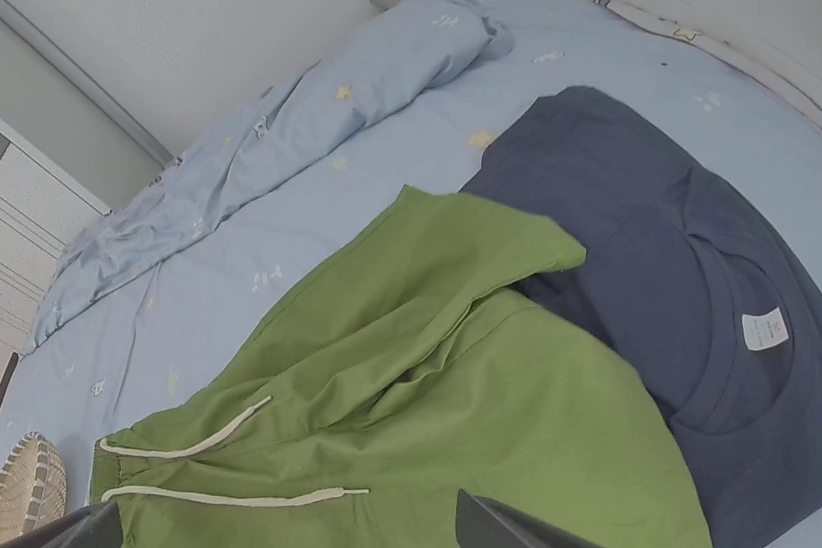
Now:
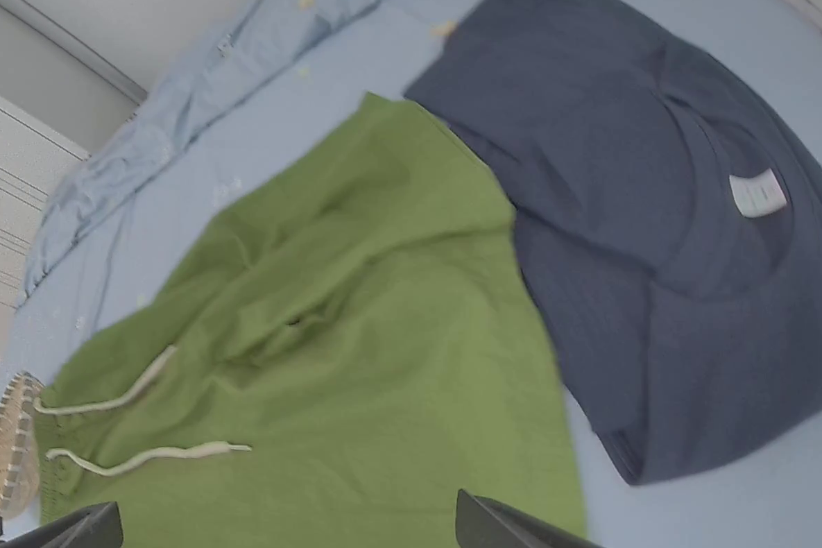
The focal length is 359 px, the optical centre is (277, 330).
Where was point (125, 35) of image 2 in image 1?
[154, 96]
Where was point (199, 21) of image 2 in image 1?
[226, 89]
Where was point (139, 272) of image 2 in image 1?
[168, 348]
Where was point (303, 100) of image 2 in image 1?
[341, 195]
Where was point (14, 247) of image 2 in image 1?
[25, 291]
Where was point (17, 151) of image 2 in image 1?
[40, 198]
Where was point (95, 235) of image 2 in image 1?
[116, 297]
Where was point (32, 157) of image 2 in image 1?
[54, 206]
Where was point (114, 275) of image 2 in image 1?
[139, 345]
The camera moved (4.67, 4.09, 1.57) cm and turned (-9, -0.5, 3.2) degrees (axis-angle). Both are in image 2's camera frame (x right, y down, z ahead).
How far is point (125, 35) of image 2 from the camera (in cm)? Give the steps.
Match in image 1: (154, 96)
Lens distortion: too large to triangulate
Depth by eye ≈ 120.3 cm
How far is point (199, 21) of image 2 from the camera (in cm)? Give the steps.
Match in image 1: (226, 89)
Lens distortion: too large to triangulate
Depth by eye ≈ 118.9 cm
